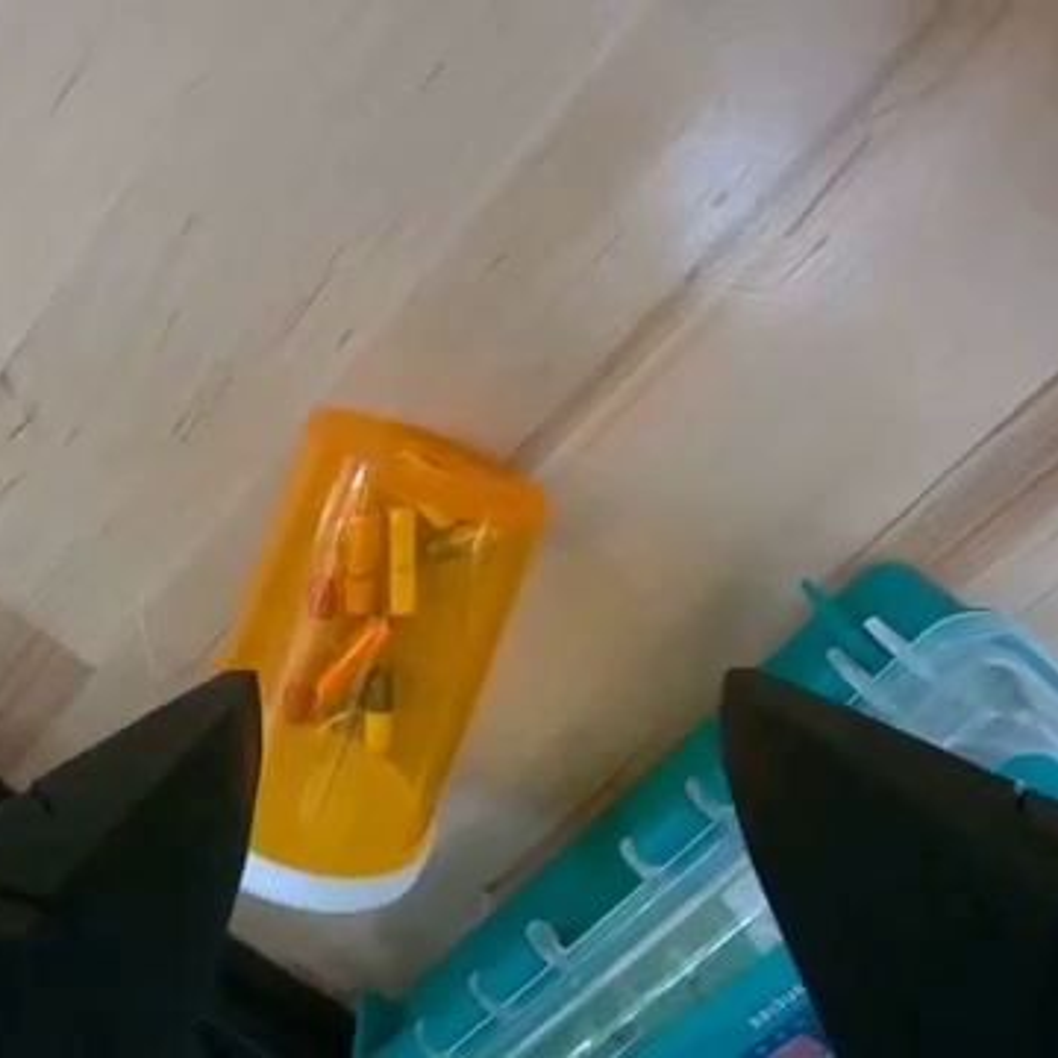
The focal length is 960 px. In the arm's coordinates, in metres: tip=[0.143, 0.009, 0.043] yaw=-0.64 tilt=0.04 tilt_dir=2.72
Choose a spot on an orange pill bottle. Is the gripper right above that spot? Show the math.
Orange pill bottle: pixel (407, 524)
Going straight down, the gripper lands at: (487, 565)
Error right in the image ≈ -0.013 m
Error up in the image ≈ 0.005 m
Image right, in the arm's axes = (cos(yaw), sin(yaw)) = (cos(-0.64), sin(-0.64)) = (0.802, -0.597)
Image up, in the arm's axes = (-sin(yaw), cos(yaw)) = (0.597, 0.802)
Move = error right · image right + error up · image up = -0.013 · (0.802, -0.597) + 0.005 · (0.597, 0.802) = (-0.007, 0.012) m
Goal = tip + move = (0.143, 0.009) + (-0.007, 0.012) = (0.136, 0.021) m
Length of the move = √((-0.007)² + 0.012²) = 0.014 m
Lined up (within 0.02 m)? 0.014 < 0.02, so yes
